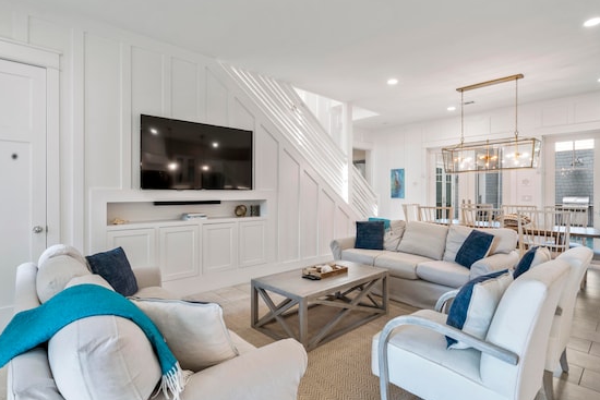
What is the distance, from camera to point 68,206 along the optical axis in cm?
328

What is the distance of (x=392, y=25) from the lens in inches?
129

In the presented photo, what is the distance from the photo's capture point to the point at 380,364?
1812 mm

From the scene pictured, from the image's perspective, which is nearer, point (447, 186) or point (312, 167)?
point (312, 167)

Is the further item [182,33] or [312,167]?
[312,167]

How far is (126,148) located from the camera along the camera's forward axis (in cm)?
360

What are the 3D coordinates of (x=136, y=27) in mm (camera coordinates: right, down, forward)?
(-1719, -1823, 3453)

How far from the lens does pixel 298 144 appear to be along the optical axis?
543 cm

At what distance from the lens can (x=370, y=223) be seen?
4.50 m

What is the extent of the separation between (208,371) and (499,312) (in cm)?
127

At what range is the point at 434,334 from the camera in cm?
184

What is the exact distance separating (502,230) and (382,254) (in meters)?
1.38

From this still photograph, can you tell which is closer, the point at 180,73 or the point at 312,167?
the point at 180,73

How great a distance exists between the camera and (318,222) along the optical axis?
18.2 feet

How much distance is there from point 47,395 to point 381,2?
3.35 m

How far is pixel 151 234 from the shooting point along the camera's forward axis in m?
3.73

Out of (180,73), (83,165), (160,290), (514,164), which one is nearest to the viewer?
(160,290)

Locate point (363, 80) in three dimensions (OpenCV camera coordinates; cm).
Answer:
(97, -182, 489)

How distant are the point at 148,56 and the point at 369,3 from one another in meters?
2.48

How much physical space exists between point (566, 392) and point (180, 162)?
399 cm

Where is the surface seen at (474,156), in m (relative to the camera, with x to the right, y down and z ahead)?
(3.57, -0.90, 6.60)

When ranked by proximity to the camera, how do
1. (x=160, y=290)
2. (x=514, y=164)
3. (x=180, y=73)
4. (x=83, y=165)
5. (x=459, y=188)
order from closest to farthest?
(x=160, y=290)
(x=83, y=165)
(x=180, y=73)
(x=514, y=164)
(x=459, y=188)

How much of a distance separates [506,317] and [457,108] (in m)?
5.96
